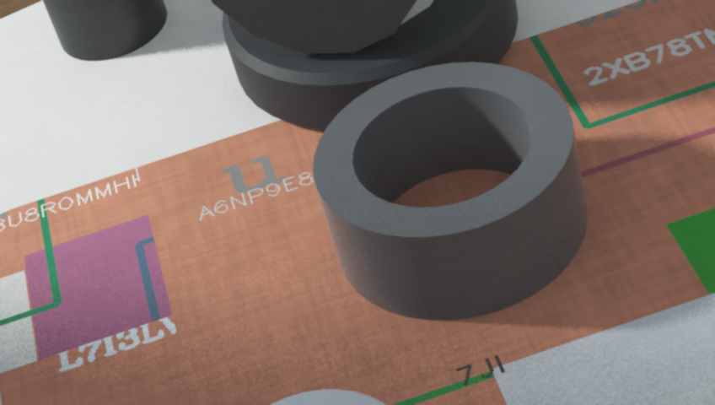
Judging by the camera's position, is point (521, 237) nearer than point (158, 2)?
Yes

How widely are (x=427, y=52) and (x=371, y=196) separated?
11.3cm

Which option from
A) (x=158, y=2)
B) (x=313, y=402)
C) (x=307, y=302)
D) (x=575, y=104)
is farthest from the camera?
(x=158, y=2)

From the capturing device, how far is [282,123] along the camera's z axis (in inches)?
32.28

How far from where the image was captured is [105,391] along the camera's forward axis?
2.332 ft

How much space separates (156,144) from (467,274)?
21.5 cm

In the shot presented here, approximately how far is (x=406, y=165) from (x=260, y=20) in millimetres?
98

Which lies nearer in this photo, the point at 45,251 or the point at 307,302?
the point at 307,302

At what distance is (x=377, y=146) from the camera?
738 millimetres

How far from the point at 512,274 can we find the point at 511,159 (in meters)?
0.079

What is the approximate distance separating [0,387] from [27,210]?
115mm

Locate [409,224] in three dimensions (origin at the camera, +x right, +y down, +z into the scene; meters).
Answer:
(0.021, 0.009, 0.675)

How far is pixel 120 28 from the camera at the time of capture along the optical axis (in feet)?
2.898

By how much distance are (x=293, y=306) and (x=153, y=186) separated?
119mm

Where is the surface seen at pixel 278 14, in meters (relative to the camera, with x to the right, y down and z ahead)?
(-0.036, -0.086, 0.778)

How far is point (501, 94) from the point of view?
0.724 m

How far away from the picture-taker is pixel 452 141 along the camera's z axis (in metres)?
0.755

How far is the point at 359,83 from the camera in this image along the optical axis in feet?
2.557

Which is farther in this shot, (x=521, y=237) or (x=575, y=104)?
(x=575, y=104)

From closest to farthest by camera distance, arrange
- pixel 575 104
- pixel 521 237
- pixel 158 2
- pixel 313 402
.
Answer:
pixel 313 402, pixel 521 237, pixel 575 104, pixel 158 2

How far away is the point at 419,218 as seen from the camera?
0.677 m

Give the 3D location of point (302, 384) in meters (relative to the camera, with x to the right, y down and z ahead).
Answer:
(-0.022, 0.074, 0.690)

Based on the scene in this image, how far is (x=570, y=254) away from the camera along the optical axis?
0.706 metres
